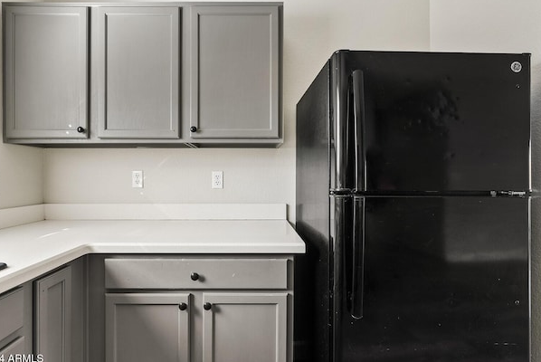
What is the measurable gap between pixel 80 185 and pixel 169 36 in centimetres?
110

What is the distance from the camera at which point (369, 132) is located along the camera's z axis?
124 centimetres

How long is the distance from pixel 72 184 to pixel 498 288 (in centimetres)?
233

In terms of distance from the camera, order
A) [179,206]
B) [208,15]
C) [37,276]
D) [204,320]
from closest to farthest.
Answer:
[37,276], [204,320], [208,15], [179,206]

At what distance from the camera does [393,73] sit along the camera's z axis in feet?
4.10

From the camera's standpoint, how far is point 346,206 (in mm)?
1246

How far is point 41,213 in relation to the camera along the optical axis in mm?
2254

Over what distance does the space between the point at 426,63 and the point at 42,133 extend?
1.90 m

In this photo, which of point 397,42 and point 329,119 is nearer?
point 329,119

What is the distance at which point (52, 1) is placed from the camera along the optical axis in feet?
7.55

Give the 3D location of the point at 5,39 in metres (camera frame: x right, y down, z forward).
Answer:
(-1.42, -0.76, 1.94)

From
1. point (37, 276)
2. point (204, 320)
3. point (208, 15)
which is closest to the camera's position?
point (37, 276)

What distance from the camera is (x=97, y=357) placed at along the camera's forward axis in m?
1.58

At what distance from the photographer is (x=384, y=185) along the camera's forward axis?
1.24 meters

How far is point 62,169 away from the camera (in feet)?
7.56

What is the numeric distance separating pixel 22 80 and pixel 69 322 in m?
1.32

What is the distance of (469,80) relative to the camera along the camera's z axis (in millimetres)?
1260

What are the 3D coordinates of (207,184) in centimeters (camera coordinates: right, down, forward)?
(-40, 2, 232)

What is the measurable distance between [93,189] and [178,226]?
0.69 metres

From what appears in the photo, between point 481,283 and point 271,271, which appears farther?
point 271,271

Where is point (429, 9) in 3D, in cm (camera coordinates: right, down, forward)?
(103, -112, 237)

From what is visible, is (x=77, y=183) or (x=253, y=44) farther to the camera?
(x=77, y=183)

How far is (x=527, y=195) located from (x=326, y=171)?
70 cm
